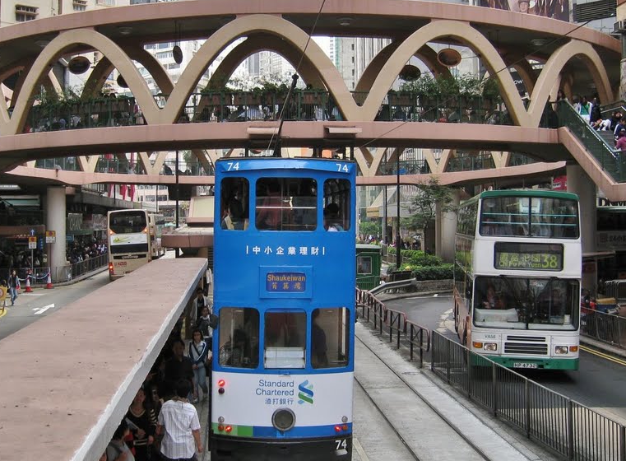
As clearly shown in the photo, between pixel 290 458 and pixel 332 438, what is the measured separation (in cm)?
65

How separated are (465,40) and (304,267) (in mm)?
16416

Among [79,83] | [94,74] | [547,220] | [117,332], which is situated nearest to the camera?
[117,332]

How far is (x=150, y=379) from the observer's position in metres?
10.2

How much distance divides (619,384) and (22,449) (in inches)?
613

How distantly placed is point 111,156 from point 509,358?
112 feet

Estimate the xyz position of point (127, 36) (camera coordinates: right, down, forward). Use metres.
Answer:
(-6.74, -7.02, 25.70)

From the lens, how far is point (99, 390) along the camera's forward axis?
5823mm

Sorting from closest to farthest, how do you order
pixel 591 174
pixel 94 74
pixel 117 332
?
pixel 117 332 → pixel 591 174 → pixel 94 74

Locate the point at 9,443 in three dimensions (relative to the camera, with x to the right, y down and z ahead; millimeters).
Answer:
(-1908, 1336, 4524)

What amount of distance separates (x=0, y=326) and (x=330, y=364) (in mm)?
19995

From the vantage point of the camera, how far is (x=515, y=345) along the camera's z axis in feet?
53.9

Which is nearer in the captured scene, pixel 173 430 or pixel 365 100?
pixel 173 430

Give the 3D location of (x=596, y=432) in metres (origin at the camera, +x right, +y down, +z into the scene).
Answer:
(3.95, 2.81, 10.28)

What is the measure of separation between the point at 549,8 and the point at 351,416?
1798 inches

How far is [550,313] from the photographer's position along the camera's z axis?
16.3 metres

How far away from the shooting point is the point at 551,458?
1133cm

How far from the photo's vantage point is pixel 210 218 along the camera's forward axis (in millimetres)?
38192

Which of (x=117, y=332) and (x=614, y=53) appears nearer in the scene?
(x=117, y=332)

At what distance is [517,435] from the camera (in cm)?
1265

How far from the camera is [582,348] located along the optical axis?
894 inches

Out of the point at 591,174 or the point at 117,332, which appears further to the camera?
the point at 591,174

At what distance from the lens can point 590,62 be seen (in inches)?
1058
